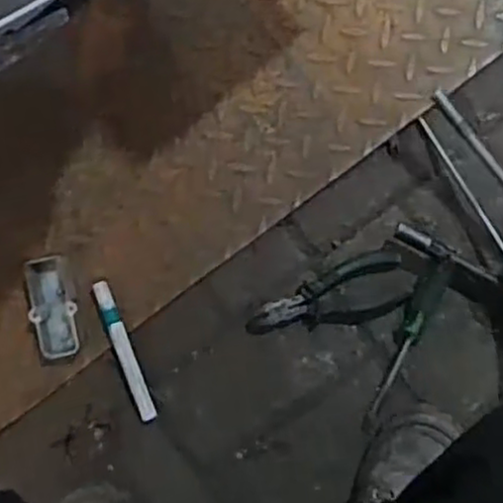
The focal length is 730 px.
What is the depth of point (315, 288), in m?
0.705
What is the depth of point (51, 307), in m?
0.719
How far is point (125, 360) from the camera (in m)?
0.714
